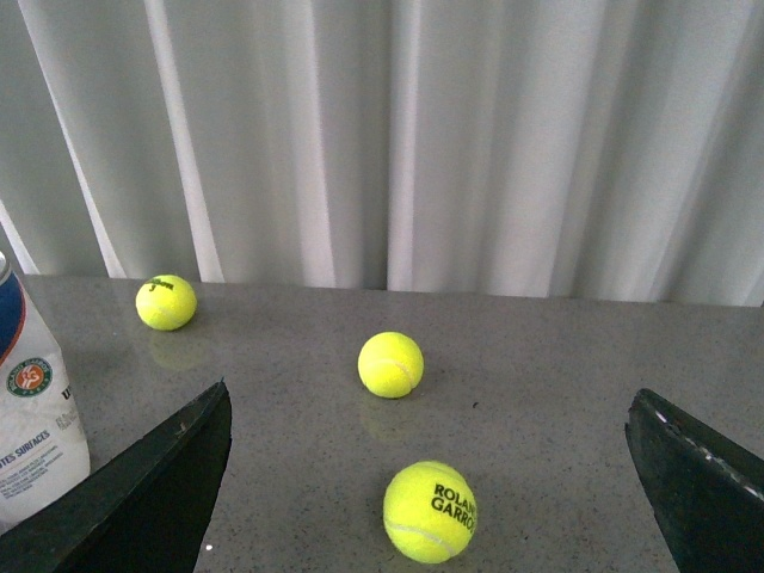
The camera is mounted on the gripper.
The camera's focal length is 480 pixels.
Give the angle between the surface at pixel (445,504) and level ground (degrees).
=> 32
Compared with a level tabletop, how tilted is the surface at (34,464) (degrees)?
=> 87
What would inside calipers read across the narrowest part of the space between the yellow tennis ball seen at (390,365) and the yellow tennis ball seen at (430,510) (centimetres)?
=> 12.2
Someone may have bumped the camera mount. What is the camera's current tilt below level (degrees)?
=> 29
